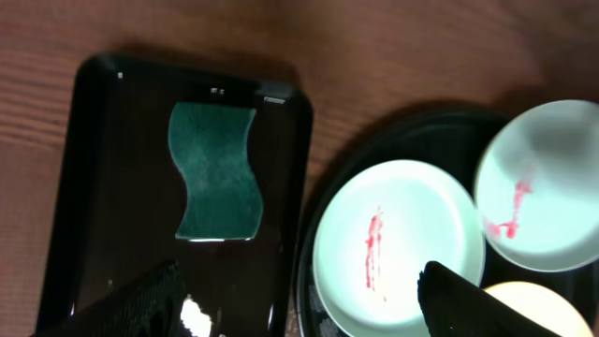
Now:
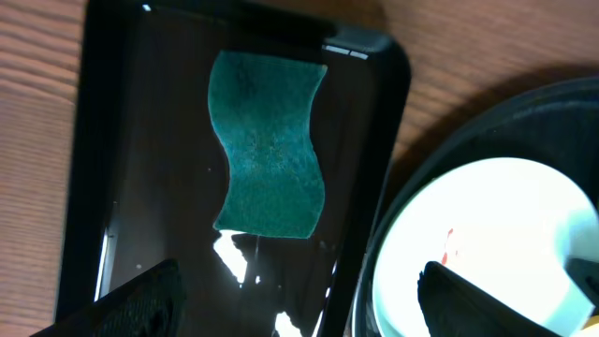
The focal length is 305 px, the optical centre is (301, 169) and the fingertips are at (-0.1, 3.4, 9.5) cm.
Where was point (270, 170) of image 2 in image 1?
[218, 187]
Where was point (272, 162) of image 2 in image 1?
[220, 181]
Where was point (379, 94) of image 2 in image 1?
[296, 126]
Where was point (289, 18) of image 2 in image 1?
[225, 78]
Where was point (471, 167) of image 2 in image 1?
[374, 168]
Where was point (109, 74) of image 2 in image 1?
[89, 124]
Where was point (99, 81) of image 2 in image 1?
[82, 130]
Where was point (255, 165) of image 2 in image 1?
[207, 184]
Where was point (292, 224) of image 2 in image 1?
[238, 228]
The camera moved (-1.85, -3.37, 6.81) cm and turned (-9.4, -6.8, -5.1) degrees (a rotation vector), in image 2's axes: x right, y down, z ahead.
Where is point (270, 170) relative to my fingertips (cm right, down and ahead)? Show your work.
In image 1: (218, 187)
Lens distortion: small
With the camera's turn undone = (218, 187) rotated by (9.4, 6.8, 5.1) degrees = (256, 131)
Shift in y = 131 - 170 = -39 px
Pixels from centre = 131 - 169 = -38 px
Depth = (focal length · move down - pixels from centre · move ahead) / shift = (305 · (-3.37) - (-38) · 6.81) / (-39) = (-1027.85 - (-258.78)) / (-39) = -769.07 / (-39) = 19.7 cm
Right of the camera = (x - centre x) · depth / focal length = (270 - 301) · 19.7 / 305 = -2.0 cm
Down from the camera = (y - centre y) · depth / focal length = (170 - 169) · 19.7 / 305 = 0.1 cm
From the fingertips = (right, down, depth) - fingertips = (-2.0, 0.1, 19.7) - (-0.1, 3.4, 9.5) = (-1.9, -3.3, 10.2) cm
Is that point where the fingertips would close? no
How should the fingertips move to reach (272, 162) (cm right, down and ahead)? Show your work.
In image 1: (220, 181)
Lens distortion: small
With the camera's turn undone = (220, 181) rotated by (9.4, 6.8, 5.1) degrees = (259, 126)
Shift in y = 126 - 162 = -36 px
Pixels from centre = 126 - 169 = -43 px
Depth = (focal length · move down - pixels from centre · move ahead) / shift = (305 · (-3.37) - (-43) · 6.81) / (-36) = (-1027.85 - (-292.83)) / (-36) = -735.02 / (-36) = 20.4 cm
Right of the camera = (x - centre x) · depth / focal length = (272 - 301) · 20.4 / 305 = -1.9 cm
Down from the camera = (y - centre y) · depth / focal length = (162 - 169) · 20.4 / 305 = -0.5 cm
From the fingertips = (right, down, depth) - fingertips = (-1.9, -0.5, 20.4) - (-0.1, 3.4, 9.5) = (-1.8, -3.9, 10.9) cm
Is that point where the fingertips would close? no
